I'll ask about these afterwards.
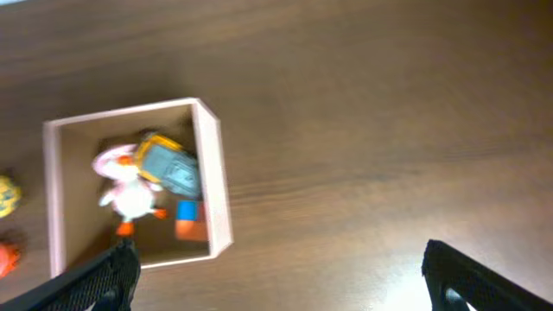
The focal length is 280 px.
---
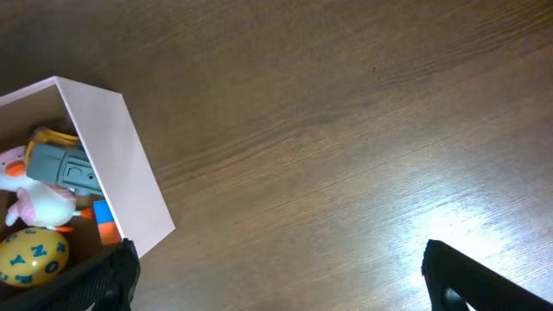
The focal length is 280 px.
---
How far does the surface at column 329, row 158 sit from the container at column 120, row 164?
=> Roughly 23.9 cm
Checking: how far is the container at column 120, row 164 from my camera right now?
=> Roughly 29.7 cm
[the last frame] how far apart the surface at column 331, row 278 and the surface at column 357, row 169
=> Roughly 14.4 cm
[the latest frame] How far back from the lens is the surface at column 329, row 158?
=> Roughly 35.2 cm
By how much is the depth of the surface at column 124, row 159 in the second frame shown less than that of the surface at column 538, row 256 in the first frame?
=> 8.0 cm
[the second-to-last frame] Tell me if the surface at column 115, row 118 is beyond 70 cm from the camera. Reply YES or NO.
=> NO
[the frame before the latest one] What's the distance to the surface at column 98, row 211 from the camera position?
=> Roughly 40.6 cm
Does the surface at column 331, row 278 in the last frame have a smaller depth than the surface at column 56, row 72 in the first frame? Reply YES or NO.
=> YES
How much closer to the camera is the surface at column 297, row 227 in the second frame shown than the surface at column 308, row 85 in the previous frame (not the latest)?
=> 8.1 cm
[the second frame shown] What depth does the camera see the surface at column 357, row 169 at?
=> Roughly 35.2 cm
